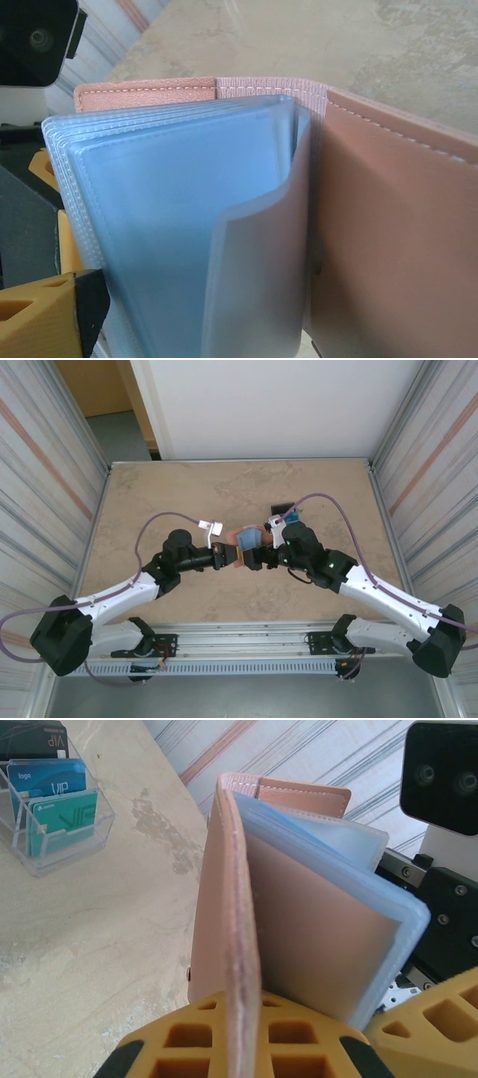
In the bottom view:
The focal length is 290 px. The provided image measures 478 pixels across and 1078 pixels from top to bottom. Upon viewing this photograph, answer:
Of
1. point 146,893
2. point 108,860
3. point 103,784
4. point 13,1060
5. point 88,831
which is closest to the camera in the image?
point 13,1060

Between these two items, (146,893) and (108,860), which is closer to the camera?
(108,860)

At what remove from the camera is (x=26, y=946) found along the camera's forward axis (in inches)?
9.62

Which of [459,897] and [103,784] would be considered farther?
[103,784]

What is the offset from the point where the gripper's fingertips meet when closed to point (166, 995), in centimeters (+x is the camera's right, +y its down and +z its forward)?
(-8.1, 7.9, 24.2)

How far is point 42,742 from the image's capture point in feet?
0.93

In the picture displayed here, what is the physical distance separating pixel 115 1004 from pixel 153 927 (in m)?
0.11

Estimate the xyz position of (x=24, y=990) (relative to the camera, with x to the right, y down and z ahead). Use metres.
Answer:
(-0.167, 0.074, 0.228)

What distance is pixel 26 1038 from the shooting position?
215 millimetres

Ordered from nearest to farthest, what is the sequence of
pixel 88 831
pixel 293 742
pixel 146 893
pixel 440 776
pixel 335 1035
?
1. pixel 335 1035
2. pixel 440 776
3. pixel 88 831
4. pixel 146 893
5. pixel 293 742

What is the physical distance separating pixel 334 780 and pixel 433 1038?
0.63 meters

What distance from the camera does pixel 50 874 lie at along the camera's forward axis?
0.960ft

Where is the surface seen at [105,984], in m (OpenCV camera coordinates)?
(-0.128, 0.086, 0.284)

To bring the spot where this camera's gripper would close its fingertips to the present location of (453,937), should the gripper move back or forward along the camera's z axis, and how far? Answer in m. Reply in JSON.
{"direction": "forward", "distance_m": 0.034}

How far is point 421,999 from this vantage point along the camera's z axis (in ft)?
0.27

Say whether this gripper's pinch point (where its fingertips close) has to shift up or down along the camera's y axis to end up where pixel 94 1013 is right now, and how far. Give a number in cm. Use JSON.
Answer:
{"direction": "down", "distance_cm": 7.2}

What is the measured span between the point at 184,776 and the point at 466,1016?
2.438ft

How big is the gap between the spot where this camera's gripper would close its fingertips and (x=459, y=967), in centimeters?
10.4

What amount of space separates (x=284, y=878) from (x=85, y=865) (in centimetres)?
32.0

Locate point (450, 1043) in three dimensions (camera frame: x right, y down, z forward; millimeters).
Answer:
(54, 37, 72)

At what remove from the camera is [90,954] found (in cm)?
28.6

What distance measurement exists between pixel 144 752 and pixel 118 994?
1.582 feet

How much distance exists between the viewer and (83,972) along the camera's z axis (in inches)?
10.71

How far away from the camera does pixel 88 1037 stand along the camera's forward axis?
24.9cm

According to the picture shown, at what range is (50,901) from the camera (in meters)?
0.28

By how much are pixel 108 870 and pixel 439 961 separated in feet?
1.12

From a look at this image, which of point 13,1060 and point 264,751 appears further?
point 264,751
